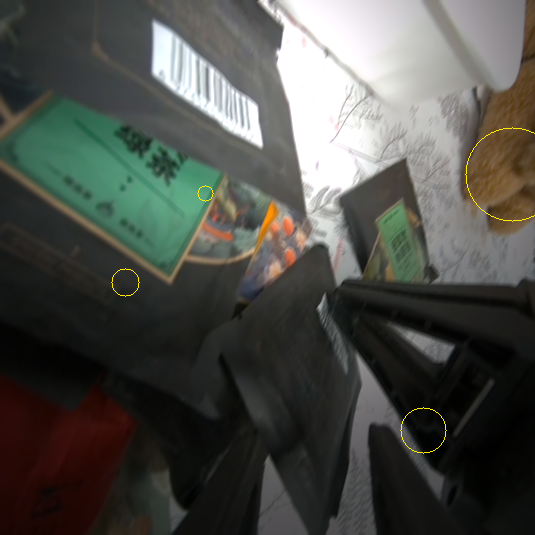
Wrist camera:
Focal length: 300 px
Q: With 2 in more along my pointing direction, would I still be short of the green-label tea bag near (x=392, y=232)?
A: Yes
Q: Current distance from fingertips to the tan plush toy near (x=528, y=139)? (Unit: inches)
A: 12 in away.
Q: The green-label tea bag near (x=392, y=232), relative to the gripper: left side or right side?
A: Confirmed: right.
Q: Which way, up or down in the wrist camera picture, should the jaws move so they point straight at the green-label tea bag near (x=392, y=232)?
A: Camera frame says up.
